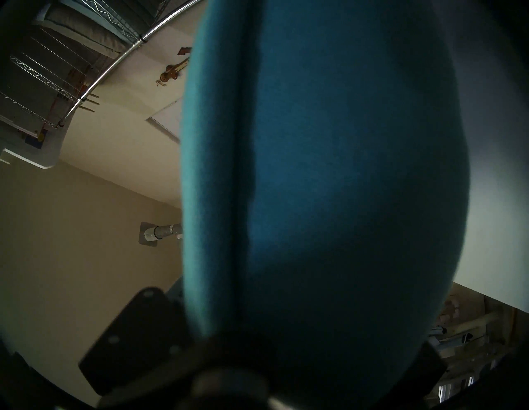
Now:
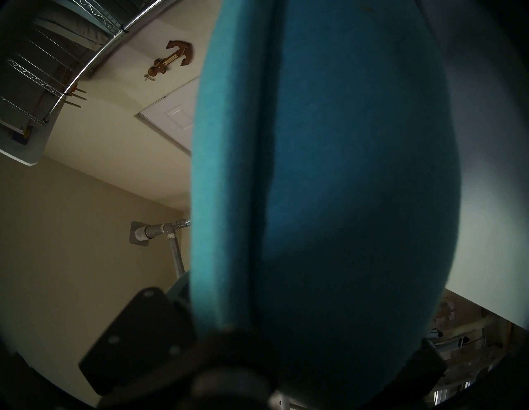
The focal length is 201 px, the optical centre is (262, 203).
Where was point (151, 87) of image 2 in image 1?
[162, 92]
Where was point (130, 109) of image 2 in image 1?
[141, 113]
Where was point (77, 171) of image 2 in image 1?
[87, 174]
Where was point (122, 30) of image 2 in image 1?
[140, 39]
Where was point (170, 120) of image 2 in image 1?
[181, 124]
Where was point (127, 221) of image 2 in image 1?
[136, 222]
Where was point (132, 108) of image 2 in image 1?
[143, 112]
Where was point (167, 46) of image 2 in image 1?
[179, 53]
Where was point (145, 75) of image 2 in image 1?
[157, 81]
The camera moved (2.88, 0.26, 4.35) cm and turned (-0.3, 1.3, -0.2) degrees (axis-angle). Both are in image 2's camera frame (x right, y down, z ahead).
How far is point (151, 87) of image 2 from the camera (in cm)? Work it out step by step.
In image 1: (162, 92)
Lens distortion: too large to triangulate
Depth ~ 115.7 cm
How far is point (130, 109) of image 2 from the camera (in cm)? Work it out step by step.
In image 1: (141, 113)
Lens distortion: too large to triangulate
Depth ~ 128.5 cm
